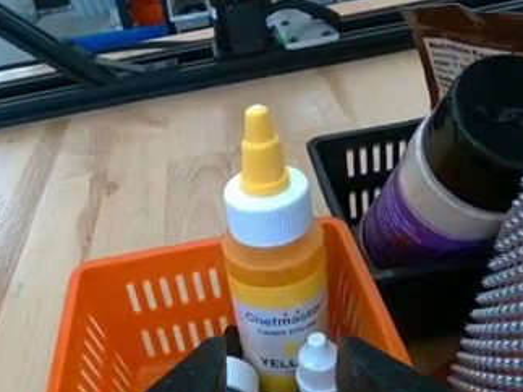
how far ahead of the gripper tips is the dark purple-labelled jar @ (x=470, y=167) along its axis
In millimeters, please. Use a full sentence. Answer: Projected onto the approach axis, the distance from the fingertips to the dark purple-labelled jar @ (x=470, y=167) comes to 62mm.
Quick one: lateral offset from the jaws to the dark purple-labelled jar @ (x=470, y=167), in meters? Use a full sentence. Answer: With respect to the gripper tips, the lateral displacement of the dark purple-labelled jar @ (x=470, y=167) is 0.062m right.
